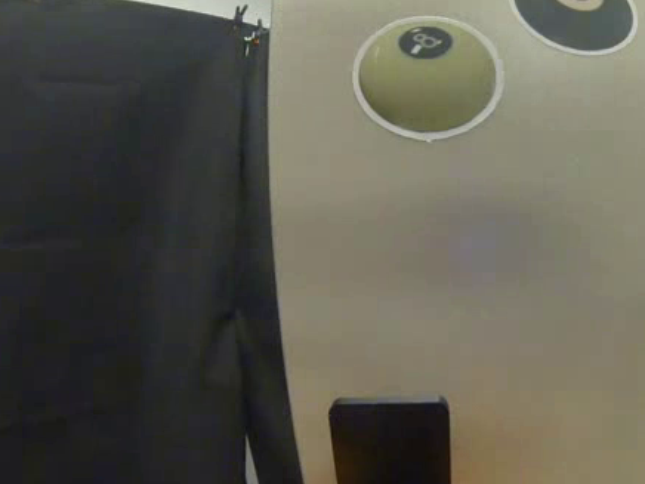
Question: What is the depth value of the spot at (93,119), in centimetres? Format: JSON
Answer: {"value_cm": 40.3}

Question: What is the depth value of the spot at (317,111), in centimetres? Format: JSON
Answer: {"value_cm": 14.1}

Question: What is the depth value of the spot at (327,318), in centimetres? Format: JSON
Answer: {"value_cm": 13.5}

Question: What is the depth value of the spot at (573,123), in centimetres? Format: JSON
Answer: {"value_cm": 12.4}

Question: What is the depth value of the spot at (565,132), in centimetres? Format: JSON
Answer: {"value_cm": 12.5}

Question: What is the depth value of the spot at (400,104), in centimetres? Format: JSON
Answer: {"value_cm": 13.7}

